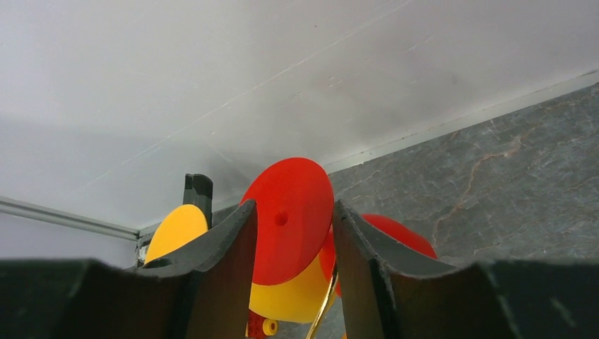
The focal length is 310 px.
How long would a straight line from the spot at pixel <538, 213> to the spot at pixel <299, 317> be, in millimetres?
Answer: 327 millimetres
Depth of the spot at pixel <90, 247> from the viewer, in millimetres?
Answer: 872 millimetres
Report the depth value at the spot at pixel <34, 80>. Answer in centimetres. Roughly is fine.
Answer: 41 centimetres
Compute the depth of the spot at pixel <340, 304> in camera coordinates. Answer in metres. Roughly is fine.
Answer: 0.48 metres
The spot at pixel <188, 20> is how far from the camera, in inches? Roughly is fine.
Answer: 14 inches
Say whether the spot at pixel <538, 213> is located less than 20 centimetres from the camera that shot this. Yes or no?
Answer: no
